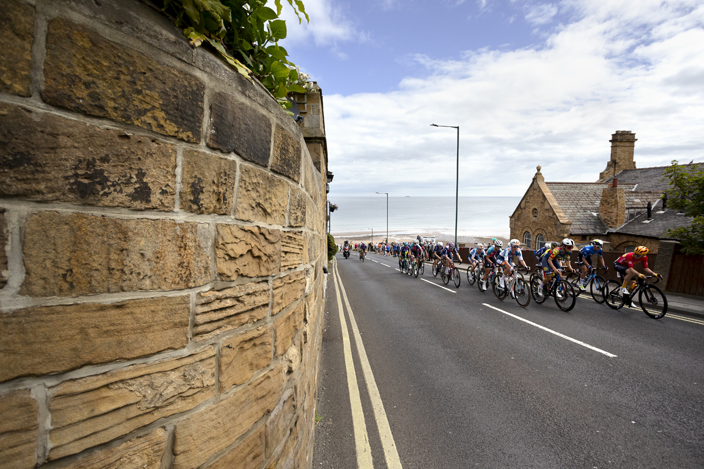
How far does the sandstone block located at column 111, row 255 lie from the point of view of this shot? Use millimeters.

929

